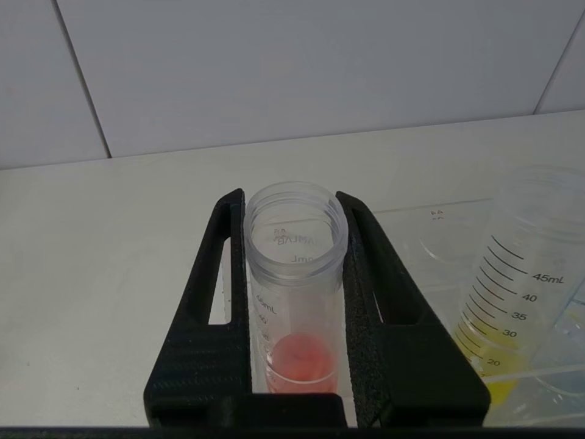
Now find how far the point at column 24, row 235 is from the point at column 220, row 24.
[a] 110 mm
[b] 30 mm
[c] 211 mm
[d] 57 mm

c

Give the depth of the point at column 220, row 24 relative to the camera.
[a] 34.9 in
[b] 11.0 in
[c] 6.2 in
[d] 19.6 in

b

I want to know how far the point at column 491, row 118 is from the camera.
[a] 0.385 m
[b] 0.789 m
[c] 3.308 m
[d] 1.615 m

a

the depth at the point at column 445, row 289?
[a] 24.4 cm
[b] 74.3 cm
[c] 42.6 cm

a

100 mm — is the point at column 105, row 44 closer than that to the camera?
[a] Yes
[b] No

b

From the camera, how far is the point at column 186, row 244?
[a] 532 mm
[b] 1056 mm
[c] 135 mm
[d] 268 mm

d

